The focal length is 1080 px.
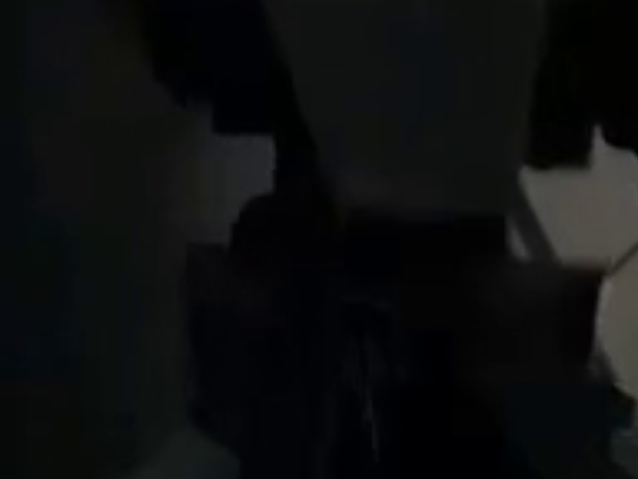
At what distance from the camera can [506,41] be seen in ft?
0.34

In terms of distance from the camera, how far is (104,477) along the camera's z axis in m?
0.35

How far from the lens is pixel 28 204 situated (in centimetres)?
41.7

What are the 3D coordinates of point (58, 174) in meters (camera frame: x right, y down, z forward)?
(-0.107, -0.027, 0.436)

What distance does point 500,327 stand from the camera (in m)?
0.09

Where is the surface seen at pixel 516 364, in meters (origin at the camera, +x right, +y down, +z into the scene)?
(0.015, 0.009, 0.087)

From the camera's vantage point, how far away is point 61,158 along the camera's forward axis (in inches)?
17.44

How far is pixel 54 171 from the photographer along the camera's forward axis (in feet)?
1.43

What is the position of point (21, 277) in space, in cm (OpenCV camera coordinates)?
(-10.9, 1.4, 39.2)

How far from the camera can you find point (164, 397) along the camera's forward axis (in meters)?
0.39

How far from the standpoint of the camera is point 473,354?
8.8 centimetres

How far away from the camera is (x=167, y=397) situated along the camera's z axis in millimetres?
388
